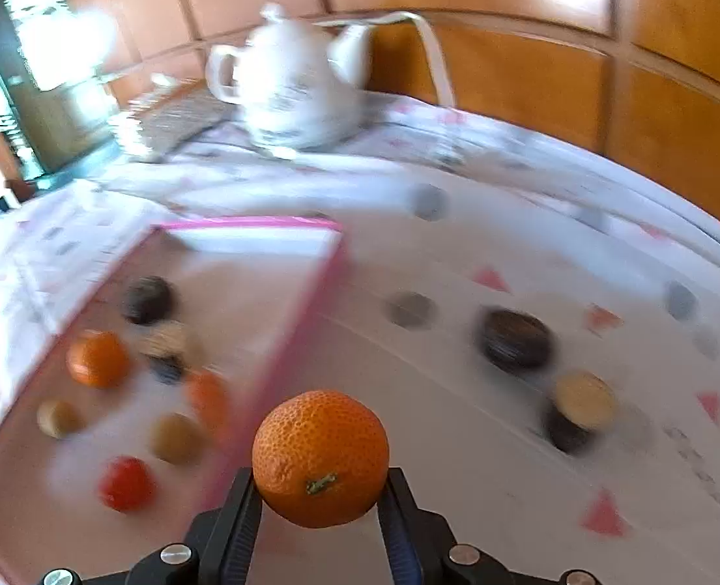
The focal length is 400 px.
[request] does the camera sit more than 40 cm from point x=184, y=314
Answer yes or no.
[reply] No.
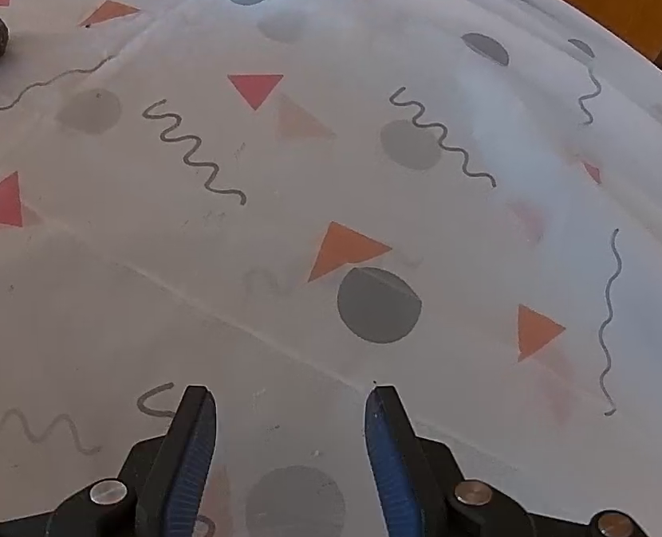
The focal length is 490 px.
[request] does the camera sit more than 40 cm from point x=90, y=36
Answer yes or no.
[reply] No.
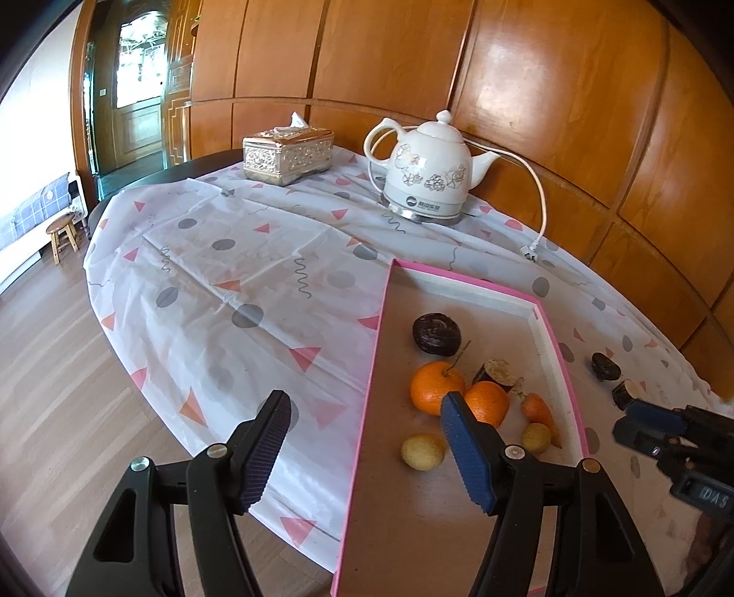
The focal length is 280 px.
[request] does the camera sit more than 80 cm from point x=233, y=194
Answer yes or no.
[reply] No.
